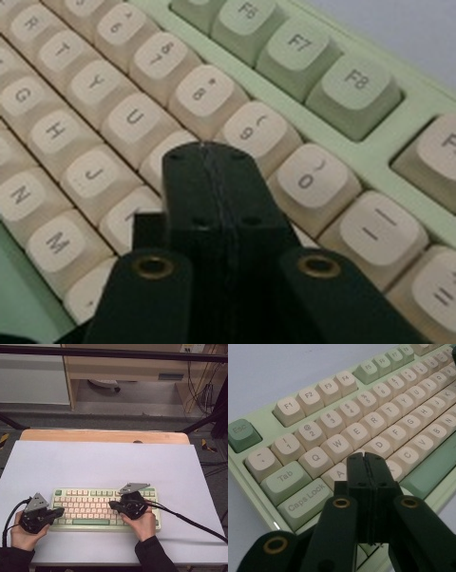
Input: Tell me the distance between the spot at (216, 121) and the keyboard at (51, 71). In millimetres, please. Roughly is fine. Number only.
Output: 58
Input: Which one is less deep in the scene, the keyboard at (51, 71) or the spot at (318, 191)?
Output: spot at (318, 191)
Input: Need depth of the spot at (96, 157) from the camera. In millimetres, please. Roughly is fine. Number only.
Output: 136
